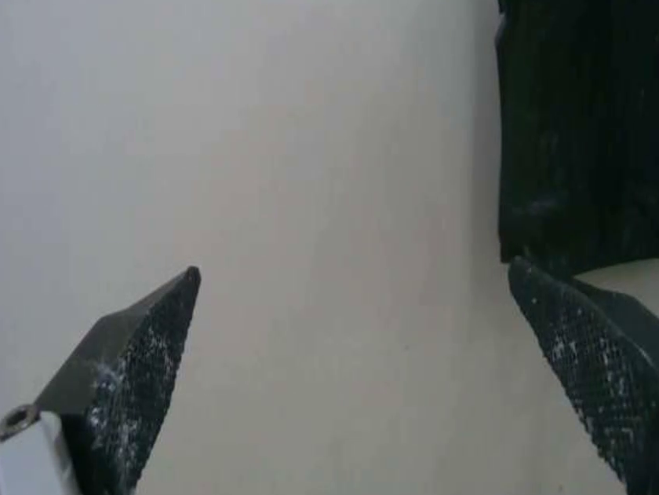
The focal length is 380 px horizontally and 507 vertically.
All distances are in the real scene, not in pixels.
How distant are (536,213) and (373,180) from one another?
0.18 meters

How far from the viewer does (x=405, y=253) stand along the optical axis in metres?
0.50

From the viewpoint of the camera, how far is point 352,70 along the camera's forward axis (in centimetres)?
46.4

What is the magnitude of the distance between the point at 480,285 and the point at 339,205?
197 mm

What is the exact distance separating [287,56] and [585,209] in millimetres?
366

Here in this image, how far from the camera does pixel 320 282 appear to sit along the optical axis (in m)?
0.52

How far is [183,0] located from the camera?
0.47 metres

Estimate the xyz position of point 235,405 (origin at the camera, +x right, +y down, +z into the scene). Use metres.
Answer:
(-0.138, 0.175, 0.563)

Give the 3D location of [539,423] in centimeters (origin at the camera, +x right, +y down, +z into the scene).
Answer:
(28.1, 17.6, 51.5)

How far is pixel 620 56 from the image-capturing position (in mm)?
389

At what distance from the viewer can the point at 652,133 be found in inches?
15.94

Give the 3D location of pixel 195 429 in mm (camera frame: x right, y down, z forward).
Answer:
(-203, 207, 578)

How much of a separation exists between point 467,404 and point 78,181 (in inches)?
23.21

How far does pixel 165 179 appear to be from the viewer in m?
0.51

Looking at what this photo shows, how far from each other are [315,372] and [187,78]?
34.1 centimetres

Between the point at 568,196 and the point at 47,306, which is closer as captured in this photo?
the point at 568,196

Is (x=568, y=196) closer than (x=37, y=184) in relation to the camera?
Yes

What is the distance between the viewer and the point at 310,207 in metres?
0.50

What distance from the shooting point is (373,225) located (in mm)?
495

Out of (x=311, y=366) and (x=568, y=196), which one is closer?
(x=568, y=196)

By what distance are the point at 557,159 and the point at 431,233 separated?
15.2 centimetres
